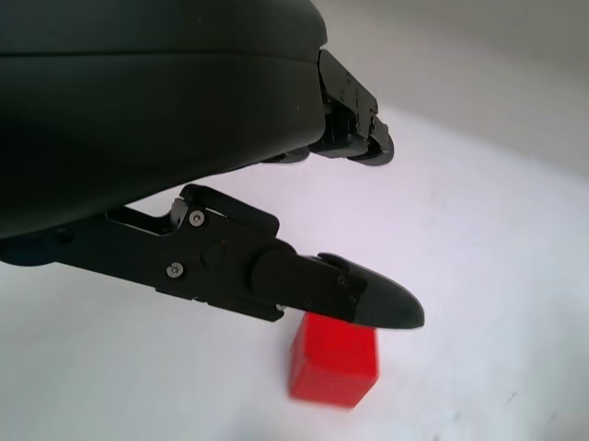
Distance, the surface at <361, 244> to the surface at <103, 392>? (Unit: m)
About 0.237 metres, straight-line.
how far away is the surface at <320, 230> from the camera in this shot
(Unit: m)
I'd say 0.348 metres.
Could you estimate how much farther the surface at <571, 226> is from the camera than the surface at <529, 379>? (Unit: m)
That's about 0.140 metres.
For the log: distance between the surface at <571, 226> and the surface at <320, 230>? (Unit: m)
approx 0.317 metres
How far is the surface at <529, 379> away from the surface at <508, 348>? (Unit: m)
Around 0.026 metres, point to point.
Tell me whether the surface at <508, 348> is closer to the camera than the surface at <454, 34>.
yes
